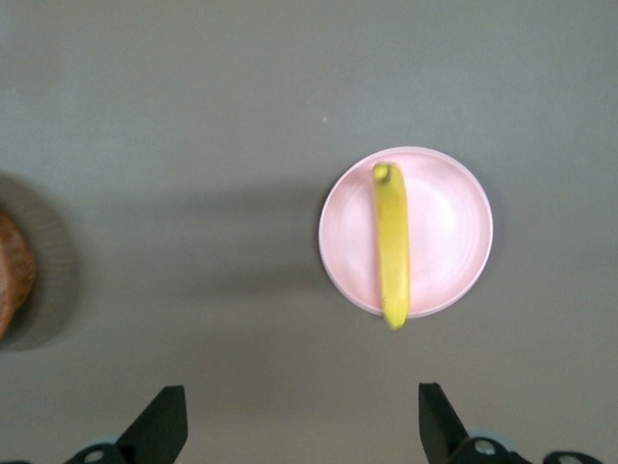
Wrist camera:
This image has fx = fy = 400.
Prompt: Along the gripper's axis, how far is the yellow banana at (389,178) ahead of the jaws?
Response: About 22.8 cm, forward only.

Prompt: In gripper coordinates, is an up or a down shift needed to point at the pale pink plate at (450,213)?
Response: Shift up.

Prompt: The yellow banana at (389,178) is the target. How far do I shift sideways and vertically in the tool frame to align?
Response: It's 7.1 cm right and 9.9 cm up in the gripper's frame.

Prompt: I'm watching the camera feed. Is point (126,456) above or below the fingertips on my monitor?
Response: Point (126,456) appears below the fingertips in the camera image.

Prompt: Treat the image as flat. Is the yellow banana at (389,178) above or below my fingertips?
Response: In the image, the yellow banana at (389,178) is above the fingertips.

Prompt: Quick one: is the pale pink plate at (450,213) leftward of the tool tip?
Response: No.

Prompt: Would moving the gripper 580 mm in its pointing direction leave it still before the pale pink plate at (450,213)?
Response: No.

